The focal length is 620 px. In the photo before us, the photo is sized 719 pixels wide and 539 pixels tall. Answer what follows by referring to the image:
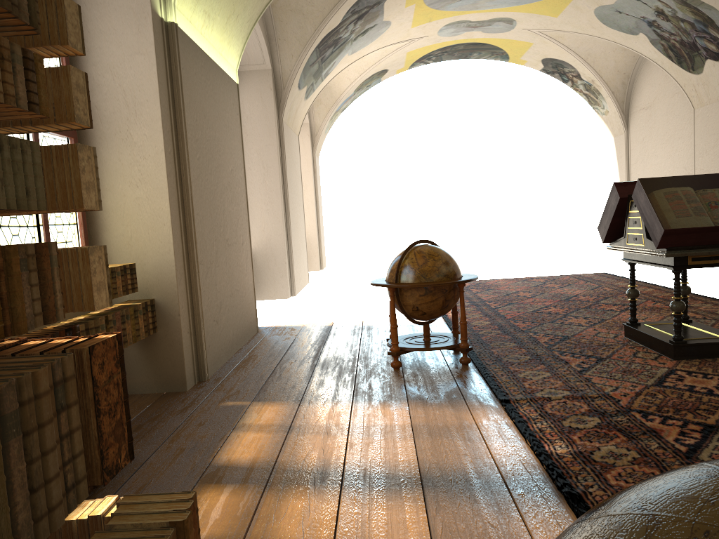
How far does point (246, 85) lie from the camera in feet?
46.2

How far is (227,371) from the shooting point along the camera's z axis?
753 cm

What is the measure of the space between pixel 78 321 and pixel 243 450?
1.79 m

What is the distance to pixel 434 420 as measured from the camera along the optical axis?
17.2 feet

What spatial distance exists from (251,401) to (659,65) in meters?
16.6

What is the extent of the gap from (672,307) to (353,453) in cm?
401

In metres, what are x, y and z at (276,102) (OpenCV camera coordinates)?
(-1.92, -4.14, 14.37)

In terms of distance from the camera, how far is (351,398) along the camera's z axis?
6059 millimetres

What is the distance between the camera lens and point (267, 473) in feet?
14.3

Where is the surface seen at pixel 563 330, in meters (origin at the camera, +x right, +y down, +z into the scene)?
(2.82, 0.67, 8.60)

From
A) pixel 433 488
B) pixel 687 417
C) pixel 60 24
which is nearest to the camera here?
pixel 60 24

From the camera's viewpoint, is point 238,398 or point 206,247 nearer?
point 238,398

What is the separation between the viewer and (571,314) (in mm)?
9870

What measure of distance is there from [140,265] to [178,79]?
81.8 inches

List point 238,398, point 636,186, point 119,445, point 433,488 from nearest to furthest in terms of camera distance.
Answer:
point 119,445, point 433,488, point 238,398, point 636,186

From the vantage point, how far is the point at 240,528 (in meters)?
3.58

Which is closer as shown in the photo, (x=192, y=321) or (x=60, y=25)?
(x=60, y=25)

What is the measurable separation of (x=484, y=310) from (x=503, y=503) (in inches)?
286

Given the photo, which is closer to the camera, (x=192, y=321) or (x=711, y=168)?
(x=192, y=321)

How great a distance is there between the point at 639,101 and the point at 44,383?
22483 millimetres

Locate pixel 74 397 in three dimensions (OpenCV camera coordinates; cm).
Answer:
(-110, 45, 240)

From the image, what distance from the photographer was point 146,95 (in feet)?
21.1

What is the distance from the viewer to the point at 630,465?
159 inches
